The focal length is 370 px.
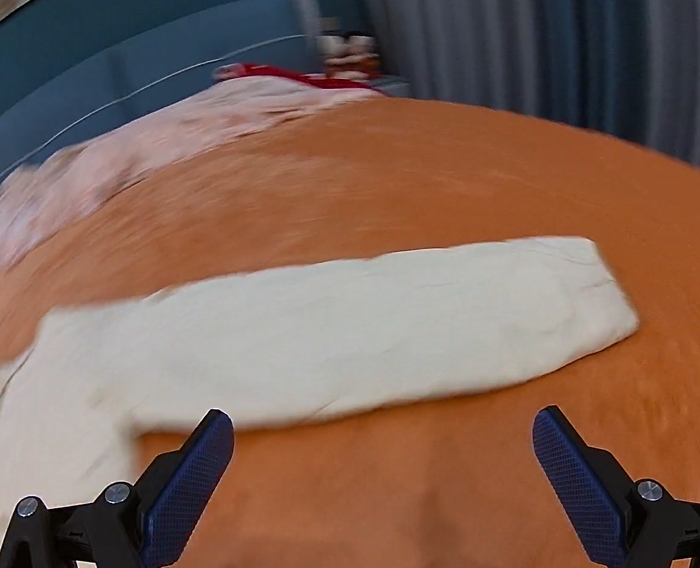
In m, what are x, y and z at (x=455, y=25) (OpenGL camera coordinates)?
(0.411, 1.100, -1.258)

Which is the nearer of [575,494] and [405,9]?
[575,494]

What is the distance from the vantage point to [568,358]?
0.206m

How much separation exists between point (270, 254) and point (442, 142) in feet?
1.275

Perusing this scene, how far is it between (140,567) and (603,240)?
0.396 m

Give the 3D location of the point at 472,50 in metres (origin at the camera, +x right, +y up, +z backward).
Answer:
(0.472, 0.966, -1.260)

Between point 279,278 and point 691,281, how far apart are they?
1.258ft

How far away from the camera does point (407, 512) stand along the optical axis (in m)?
0.168

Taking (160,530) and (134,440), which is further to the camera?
(134,440)

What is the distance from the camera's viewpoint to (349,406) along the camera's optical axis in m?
0.219

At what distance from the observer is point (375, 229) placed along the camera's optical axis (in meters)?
0.416

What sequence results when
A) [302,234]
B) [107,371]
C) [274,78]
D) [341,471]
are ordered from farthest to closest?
[274,78], [302,234], [107,371], [341,471]

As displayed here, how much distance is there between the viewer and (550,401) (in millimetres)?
194

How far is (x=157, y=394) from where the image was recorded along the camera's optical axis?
24.2 centimetres

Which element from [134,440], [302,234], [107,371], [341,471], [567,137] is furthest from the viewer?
[567,137]

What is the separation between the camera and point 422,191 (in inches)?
18.49

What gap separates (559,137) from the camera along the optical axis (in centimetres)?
55.6

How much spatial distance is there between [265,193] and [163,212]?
254 millimetres

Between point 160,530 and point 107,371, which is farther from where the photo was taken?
point 107,371

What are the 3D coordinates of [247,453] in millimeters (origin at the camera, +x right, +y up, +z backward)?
(-69, -110, -222)

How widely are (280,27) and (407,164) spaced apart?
1429 millimetres

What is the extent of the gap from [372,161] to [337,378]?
457mm

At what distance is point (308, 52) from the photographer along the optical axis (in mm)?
1553
